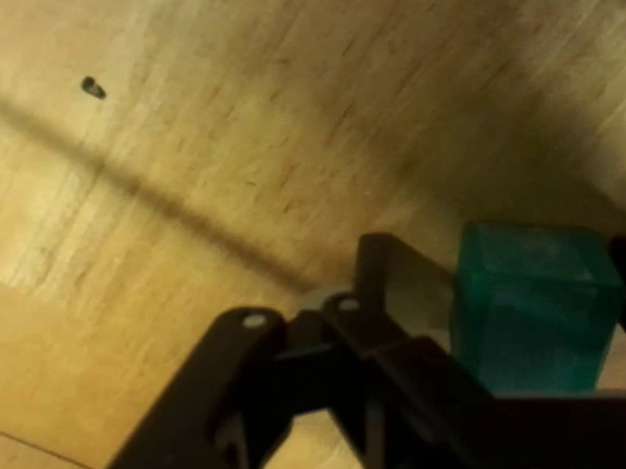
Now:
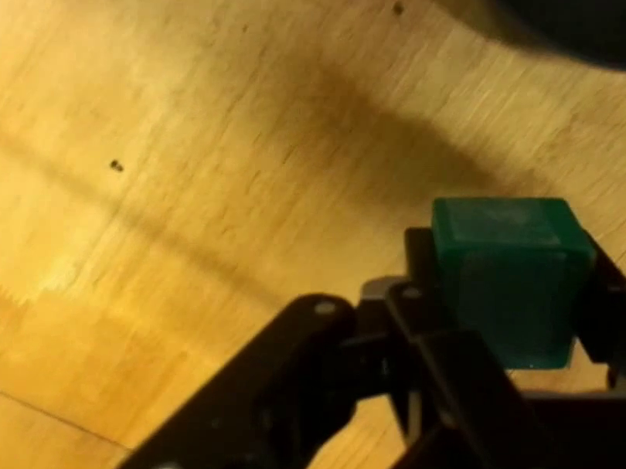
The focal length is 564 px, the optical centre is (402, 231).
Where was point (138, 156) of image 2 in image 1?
[130, 71]
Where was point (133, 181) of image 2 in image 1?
[125, 117]
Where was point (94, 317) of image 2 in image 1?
[83, 329]
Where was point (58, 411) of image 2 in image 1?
[47, 444]
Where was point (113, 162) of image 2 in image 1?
[86, 81]
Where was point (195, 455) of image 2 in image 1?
on the gripper
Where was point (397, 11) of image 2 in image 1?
out of view
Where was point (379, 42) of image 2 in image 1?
out of view
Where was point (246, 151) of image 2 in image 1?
[328, 66]
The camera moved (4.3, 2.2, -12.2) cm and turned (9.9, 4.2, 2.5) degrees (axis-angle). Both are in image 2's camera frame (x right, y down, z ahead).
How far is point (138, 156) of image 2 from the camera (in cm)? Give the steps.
In image 1: (130, 71)
Lens distortion: small
With the camera's turn undone = (130, 71) rotated by (-9.9, -4.2, -2.5) degrees = (82, 181)
Shift in x = 82 - 138 = -56 px
Pixels from centre = 82 - 402 = -320 px
Depth = (focal length * move right - pixels from centre * move ahead) / shift = (564 * 4.3 - (-320) * (-12.2)) / (-56) = (2425.2 - 3904) / (-56) = -1478.8 / (-56) = 26.4 cm
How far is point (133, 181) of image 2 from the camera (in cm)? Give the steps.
In image 1: (125, 117)
Lens distortion: small
With the camera's turn undone = (125, 117) rotated by (-9.9, -4.2, -2.5) degrees = (75, 227)
Shift in x = 75 - 133 = -58 px
Pixels from centre = 75 - 402 = -327 px
Depth = (focal length * move right - pixels from centre * move ahead) / shift = (564 * 4.3 - (-327) * (-12.2)) / (-58) = (2425.2 - 3989.4) / (-58) = -1564.2 / (-58) = 27.0 cm
